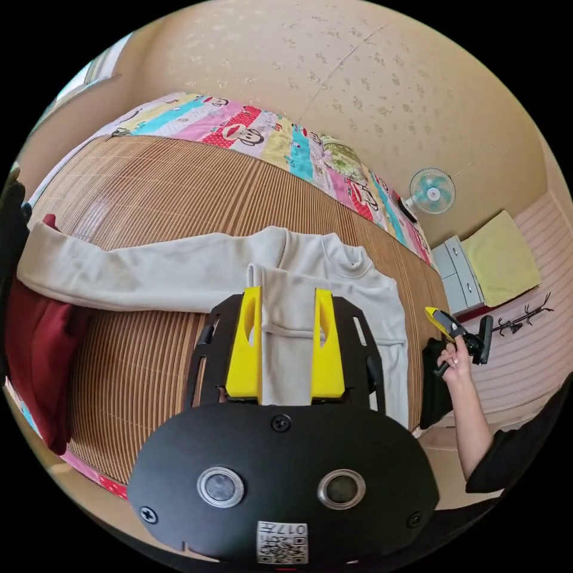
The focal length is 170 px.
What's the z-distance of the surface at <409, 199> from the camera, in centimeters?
It's roughly 117.5 cm from the lens.
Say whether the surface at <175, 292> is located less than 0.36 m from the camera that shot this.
yes
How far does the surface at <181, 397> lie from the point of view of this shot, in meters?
Approximately 0.196 m.
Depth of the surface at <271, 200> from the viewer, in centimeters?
43.9 cm from the camera.
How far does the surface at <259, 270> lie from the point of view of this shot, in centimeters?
Maybe 30.9 cm.
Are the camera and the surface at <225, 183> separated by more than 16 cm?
yes
